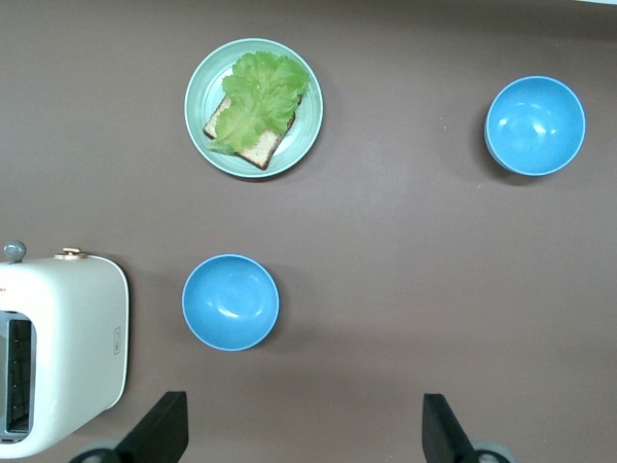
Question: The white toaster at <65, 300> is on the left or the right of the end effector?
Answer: Left.

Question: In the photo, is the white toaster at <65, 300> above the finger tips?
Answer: Yes.

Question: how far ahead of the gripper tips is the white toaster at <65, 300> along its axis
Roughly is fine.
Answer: Approximately 30cm.

